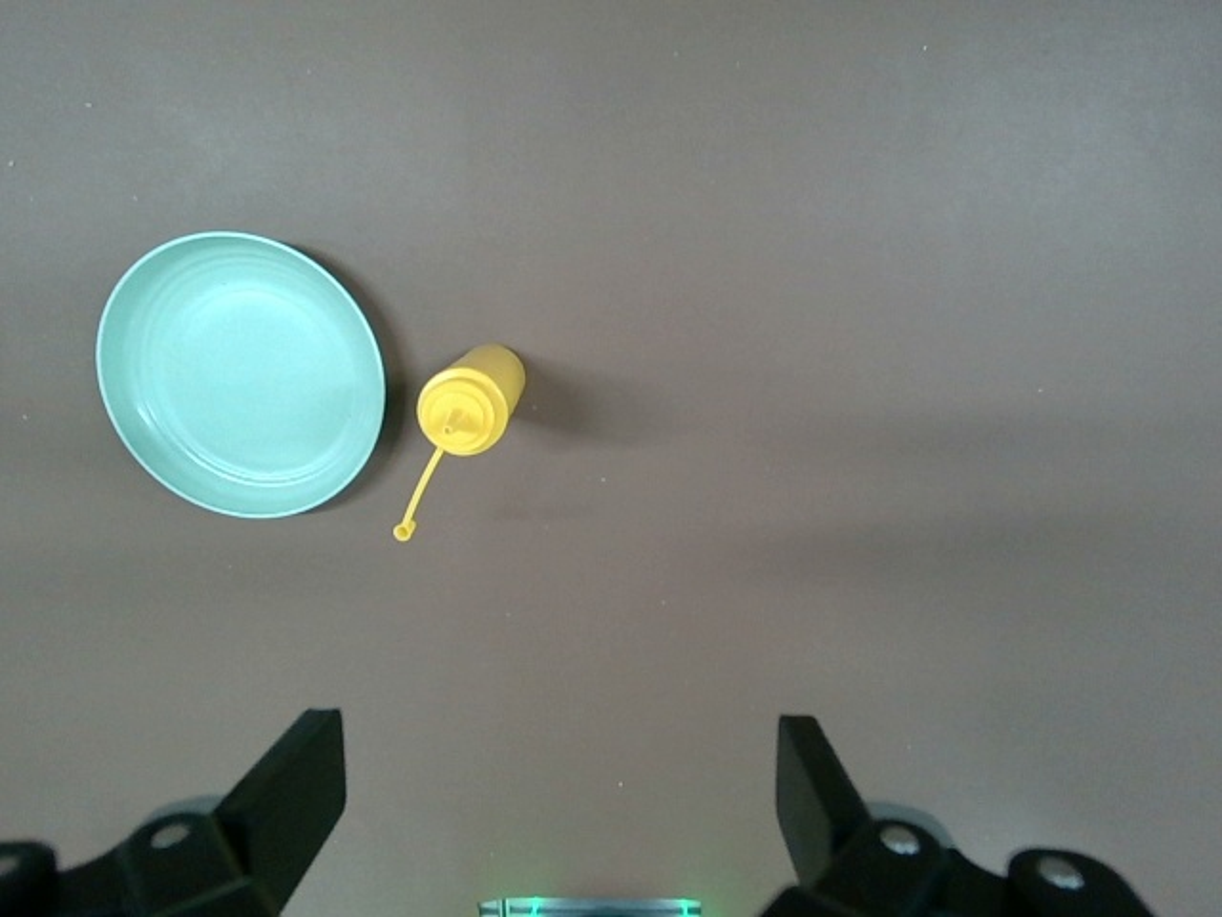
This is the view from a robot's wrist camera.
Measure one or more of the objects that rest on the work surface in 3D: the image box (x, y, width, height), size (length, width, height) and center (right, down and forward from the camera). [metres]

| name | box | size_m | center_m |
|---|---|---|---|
| yellow squeeze bottle | [393, 344, 132, 199] | [0.092, 0.045, 0.154] | [-0.091, -0.026, 0.458] |
| turquoise plate | [95, 233, 291, 285] | [0.193, 0.192, 0.023] | [-0.257, -0.056, 0.522] |

